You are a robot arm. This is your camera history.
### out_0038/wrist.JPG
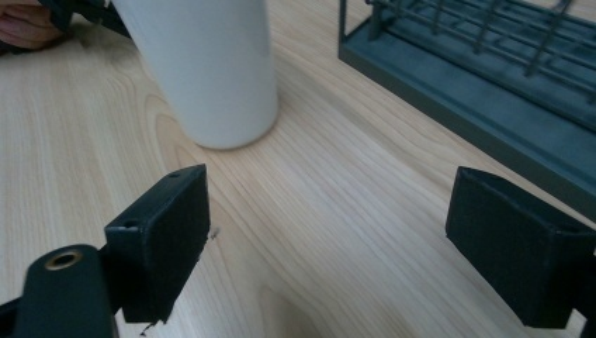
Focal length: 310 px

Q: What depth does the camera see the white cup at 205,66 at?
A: Approx. 14.5 centimeters.
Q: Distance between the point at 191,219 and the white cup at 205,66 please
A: Approx. 9.0 centimeters.
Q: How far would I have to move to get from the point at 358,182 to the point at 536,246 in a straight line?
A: Approx. 10.7 centimeters.
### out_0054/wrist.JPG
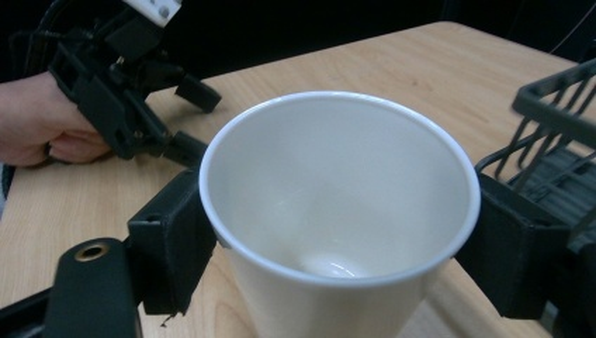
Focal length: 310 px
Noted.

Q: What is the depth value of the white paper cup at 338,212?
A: Approx. 13.5 centimeters.
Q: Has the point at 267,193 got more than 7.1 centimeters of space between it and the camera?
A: Yes.
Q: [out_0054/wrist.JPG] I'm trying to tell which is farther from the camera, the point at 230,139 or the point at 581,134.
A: The point at 581,134.
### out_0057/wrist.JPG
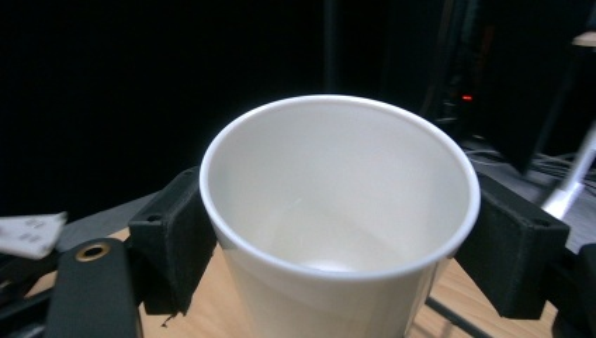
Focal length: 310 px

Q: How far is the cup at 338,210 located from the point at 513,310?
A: Approx. 7.5 centimeters.
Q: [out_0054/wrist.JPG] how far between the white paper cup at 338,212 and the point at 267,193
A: Approx. 3.7 centimeters.
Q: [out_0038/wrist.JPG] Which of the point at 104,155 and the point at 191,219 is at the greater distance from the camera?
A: The point at 104,155.
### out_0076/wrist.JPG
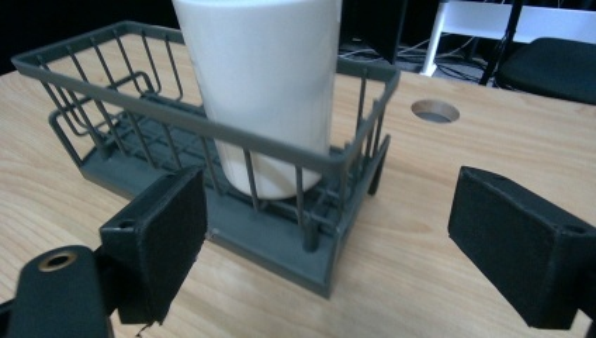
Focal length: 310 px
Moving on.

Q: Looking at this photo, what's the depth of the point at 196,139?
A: Approx. 24.5 centimeters.
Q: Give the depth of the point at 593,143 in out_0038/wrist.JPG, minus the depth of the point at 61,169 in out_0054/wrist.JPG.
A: -11.8 centimeters.
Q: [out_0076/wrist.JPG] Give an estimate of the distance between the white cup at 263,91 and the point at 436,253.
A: Approx. 15.6 centimeters.
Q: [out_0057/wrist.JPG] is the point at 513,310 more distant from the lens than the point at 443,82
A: No.
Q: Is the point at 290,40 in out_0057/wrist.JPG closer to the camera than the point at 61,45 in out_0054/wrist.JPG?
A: No.
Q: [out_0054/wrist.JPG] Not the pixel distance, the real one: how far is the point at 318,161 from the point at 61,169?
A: Approx. 25.9 centimeters.
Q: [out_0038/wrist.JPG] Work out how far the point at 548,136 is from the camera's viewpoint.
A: Approx. 15.6 centimeters.
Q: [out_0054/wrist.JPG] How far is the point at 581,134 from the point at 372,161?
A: Approx. 7.9 centimeters.
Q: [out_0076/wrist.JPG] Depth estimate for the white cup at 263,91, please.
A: Approx. 12.2 centimeters.
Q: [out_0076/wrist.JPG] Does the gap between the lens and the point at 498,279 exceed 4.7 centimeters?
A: Yes.
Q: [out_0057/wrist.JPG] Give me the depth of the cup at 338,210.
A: Approx. 13.7 centimeters.
